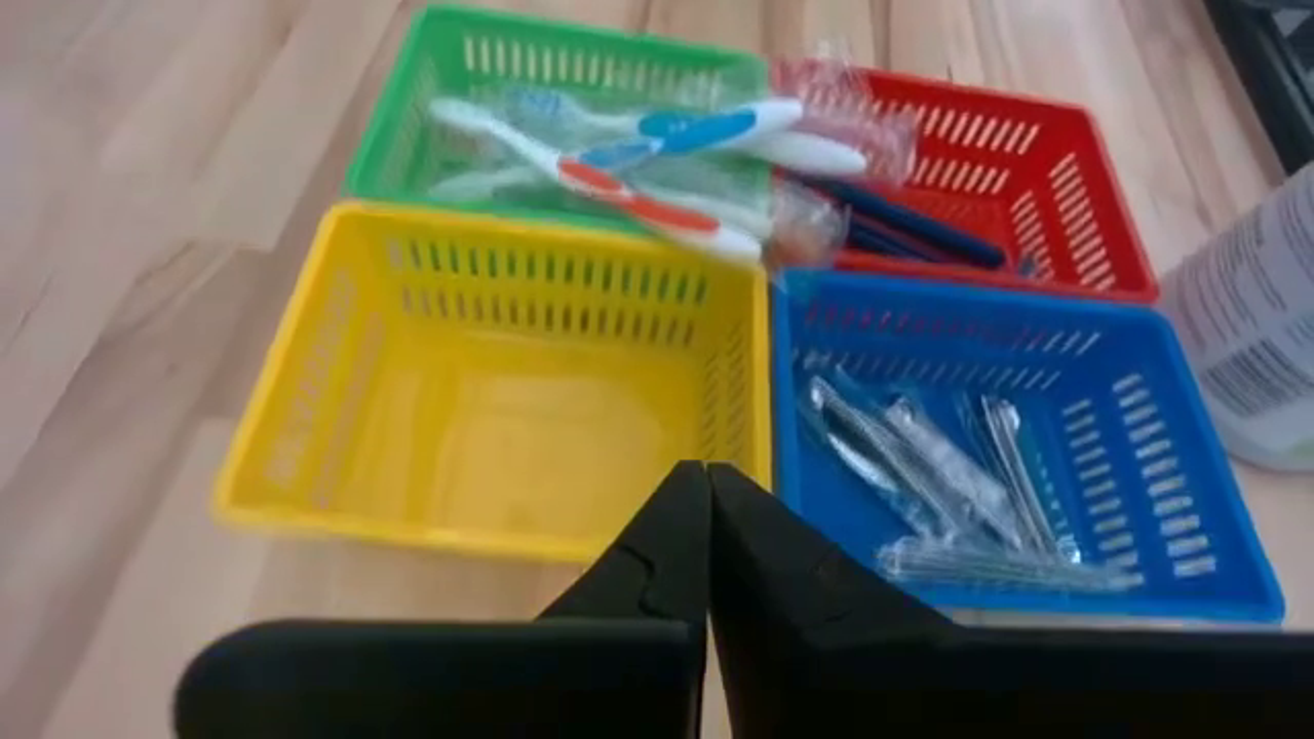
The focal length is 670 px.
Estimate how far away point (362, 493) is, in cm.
23.6
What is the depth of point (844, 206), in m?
0.303
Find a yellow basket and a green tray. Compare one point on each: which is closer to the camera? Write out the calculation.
Yellow basket: at (514, 360), depth: about 26.8 cm
Green tray: at (473, 50), depth: about 29.5 cm
Comparison: 26.8 < 29.5
Closer to the camera: yellow basket
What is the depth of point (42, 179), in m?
0.286
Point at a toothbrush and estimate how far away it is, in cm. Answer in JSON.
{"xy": [694, 228], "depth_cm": 22.5}
